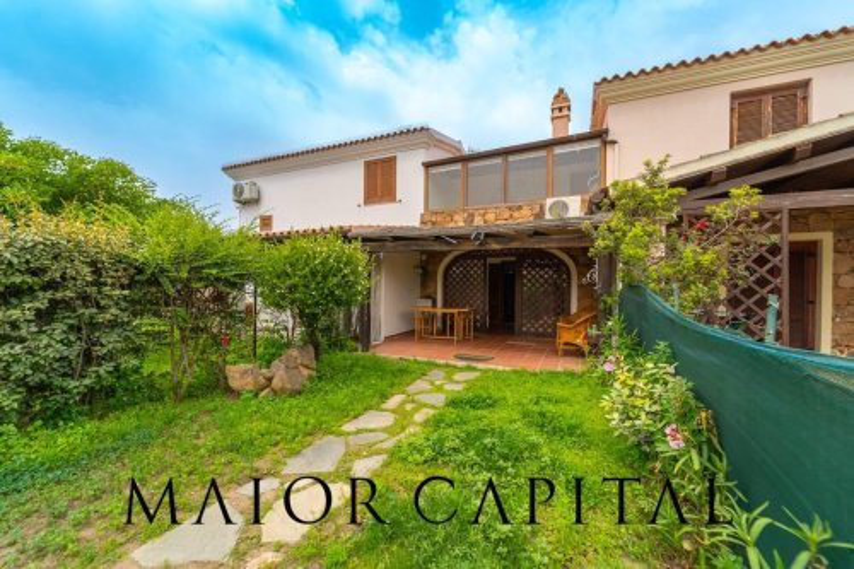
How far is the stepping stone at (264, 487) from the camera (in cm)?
308.8
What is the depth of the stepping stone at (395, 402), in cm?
515.6
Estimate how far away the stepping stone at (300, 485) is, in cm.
310.5
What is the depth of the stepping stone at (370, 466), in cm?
335.8
